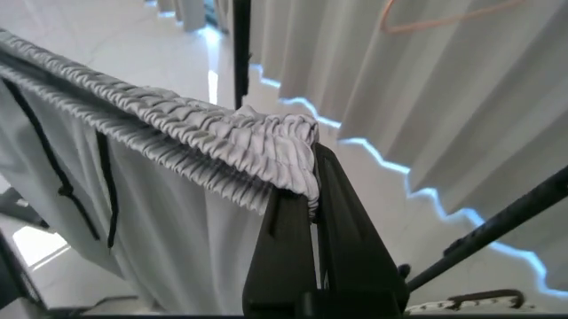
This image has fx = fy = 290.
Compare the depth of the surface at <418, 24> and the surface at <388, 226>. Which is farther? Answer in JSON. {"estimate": "surface at <388, 226>"}
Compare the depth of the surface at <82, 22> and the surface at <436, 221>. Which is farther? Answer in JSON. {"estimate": "surface at <82, 22>"}
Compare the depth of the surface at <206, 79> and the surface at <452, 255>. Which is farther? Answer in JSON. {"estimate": "surface at <206, 79>"}
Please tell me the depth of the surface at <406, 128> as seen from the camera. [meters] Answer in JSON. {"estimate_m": 1.21}
